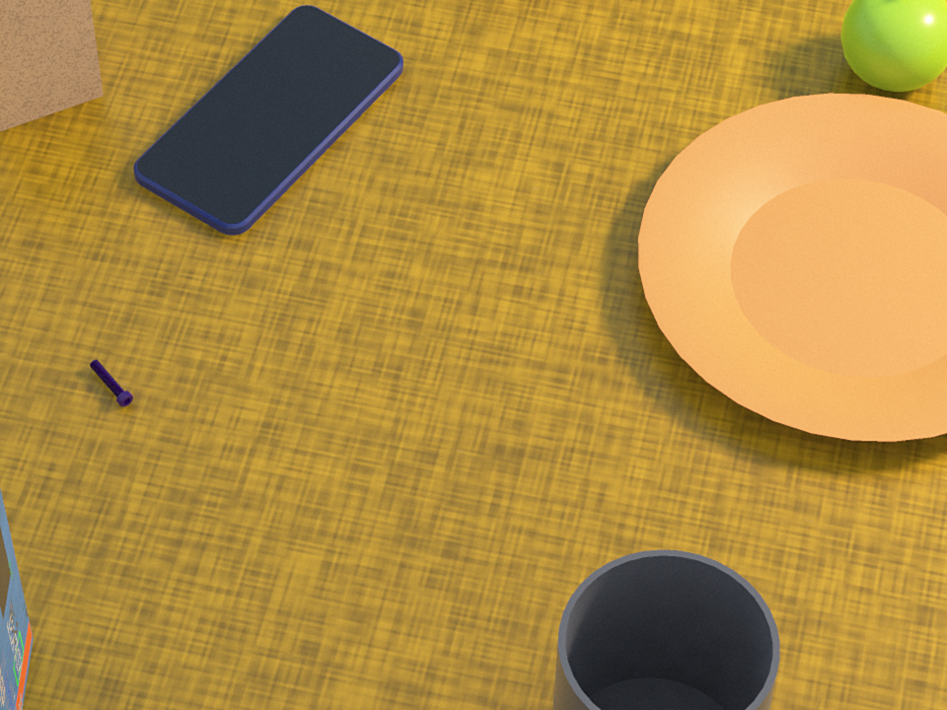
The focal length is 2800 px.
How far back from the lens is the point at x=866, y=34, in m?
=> 1.44 m.
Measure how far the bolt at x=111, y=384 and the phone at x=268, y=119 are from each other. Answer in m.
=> 0.18 m.
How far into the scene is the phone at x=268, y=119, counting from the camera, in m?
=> 1.44 m.
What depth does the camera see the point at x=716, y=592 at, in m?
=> 1.18 m.
